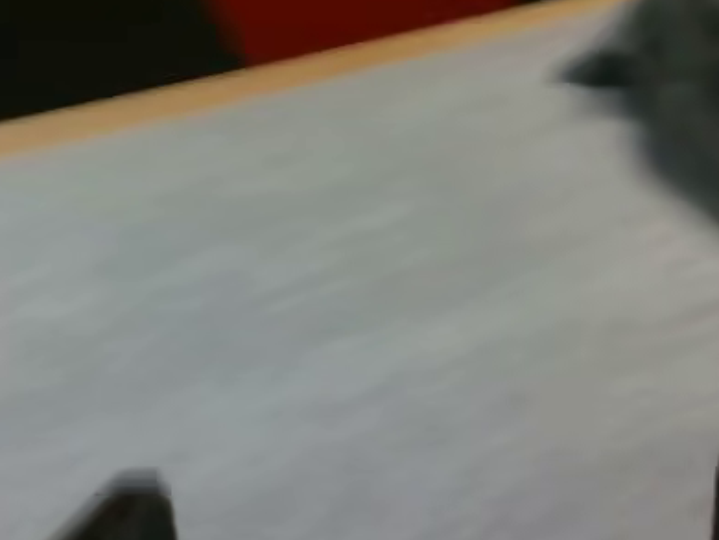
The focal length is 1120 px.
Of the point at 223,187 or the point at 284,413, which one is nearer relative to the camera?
the point at 284,413

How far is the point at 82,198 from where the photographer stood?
58.5cm

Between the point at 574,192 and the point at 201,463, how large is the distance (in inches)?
10.22

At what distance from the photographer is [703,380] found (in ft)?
1.60

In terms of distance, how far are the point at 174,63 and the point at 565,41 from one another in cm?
48.5

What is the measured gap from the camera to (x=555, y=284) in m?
0.54

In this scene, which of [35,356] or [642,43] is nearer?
[35,356]

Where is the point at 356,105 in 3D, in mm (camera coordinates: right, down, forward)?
(-2, -97, 660)

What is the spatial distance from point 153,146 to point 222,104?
2.27 inches

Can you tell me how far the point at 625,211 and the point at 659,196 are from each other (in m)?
0.03

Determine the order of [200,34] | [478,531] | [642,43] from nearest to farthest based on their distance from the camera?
1. [478,531]
2. [642,43]
3. [200,34]

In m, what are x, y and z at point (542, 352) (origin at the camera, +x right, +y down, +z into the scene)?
(0.082, 0.037, 0.499)

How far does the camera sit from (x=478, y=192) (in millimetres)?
594

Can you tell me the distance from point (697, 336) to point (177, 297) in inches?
9.43

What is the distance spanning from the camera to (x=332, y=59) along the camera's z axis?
70.2 centimetres

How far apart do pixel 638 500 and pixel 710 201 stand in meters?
0.21

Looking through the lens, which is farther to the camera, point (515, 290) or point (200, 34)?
point (200, 34)

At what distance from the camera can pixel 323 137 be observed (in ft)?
2.08

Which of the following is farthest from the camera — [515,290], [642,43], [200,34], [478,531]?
[200,34]

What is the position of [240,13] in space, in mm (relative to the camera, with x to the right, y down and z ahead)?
(-115, -249, 1090)

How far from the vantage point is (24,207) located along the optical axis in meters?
0.58

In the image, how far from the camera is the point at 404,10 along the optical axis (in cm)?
117.2

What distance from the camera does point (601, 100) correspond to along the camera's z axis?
0.67 metres
